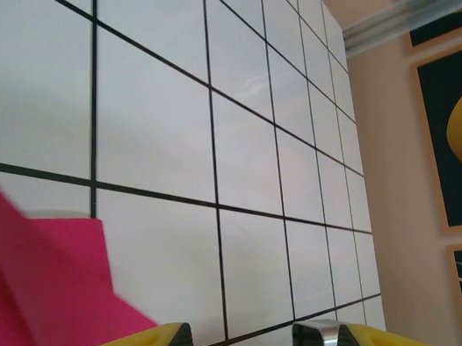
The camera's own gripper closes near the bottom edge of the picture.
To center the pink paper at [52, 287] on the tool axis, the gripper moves 10 cm left and 3 cm down.
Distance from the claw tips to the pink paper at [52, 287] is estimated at 12 cm.
